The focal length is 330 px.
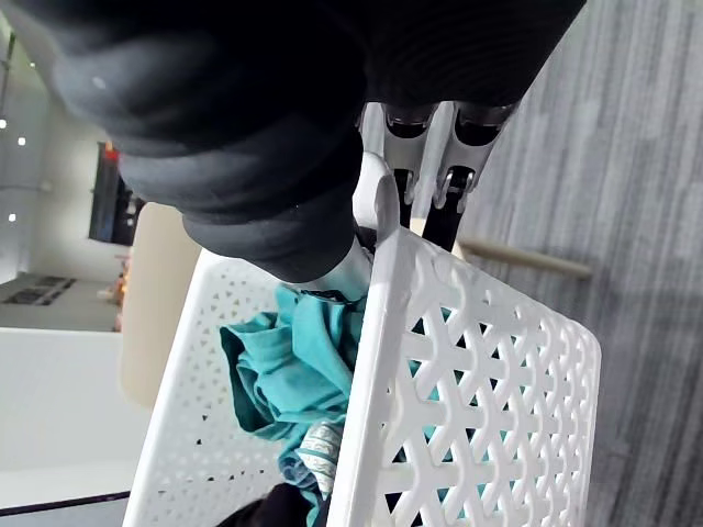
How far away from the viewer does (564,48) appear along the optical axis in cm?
76.2

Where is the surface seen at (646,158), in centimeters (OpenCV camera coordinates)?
(57.0, -22.5, 61.9)

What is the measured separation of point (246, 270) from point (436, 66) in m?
0.20

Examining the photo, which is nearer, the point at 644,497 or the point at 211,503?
the point at 211,503

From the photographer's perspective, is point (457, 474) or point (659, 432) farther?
point (659, 432)

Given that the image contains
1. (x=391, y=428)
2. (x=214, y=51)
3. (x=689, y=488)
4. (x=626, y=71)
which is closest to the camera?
(x=214, y=51)

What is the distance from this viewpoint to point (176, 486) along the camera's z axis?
219mm

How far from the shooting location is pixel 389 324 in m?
0.09

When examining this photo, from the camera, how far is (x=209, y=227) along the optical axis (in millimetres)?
63

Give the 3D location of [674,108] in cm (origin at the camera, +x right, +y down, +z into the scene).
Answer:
(60.2, -30.8, 58.7)

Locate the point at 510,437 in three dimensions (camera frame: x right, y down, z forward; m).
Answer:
(0.070, 0.067, 0.140)

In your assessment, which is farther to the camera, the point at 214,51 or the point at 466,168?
the point at 466,168

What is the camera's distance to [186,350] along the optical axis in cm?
23.0

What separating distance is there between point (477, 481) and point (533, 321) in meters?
0.07

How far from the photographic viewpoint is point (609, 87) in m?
0.68

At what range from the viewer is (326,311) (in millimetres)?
170

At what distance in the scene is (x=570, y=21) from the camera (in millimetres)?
64

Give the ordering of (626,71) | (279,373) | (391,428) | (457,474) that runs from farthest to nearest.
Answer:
(626,71) → (279,373) → (457,474) → (391,428)

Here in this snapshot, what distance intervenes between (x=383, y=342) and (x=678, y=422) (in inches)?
28.85

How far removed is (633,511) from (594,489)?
0.06 metres

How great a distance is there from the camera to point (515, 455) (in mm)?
143

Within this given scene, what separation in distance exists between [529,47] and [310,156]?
0.05 metres

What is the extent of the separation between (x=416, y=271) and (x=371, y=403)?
41mm
